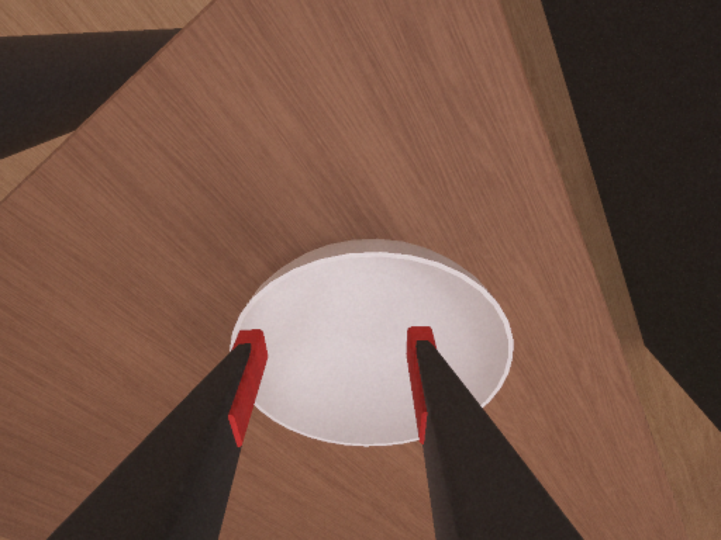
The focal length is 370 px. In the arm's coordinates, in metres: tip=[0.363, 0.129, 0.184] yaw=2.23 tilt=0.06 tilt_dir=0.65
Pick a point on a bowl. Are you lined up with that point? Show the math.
Bowl: at (362, 338)
Spot straight below the gripper: (347, 183)
Error right in the image ≈ 0.007 m
Error up in the image ≈ -0.143 m
Image right, in the arm's axes = (cos(yaw), sin(yaw)) = (cos(2.23), sin(2.23)) = (-0.612, 0.790)
Image up, in the arm's axes = (-sin(yaw), cos(yaw)) = (-0.790, -0.612)
Move = error right × image right + error up × image up = 0.007 × (-0.612, 0.790) + (-0.143) × (-0.790, -0.612) = (0.109, 0.093) m
New position = tip + move = (0.363, 0.129) + (0.109, 0.093) = (0.472, 0.222) m
Distance to move = √(0.109² + 0.093²) = 0.143 m
Lined up (within 0.02 m)? 0.143 ≥ 0.02, so no
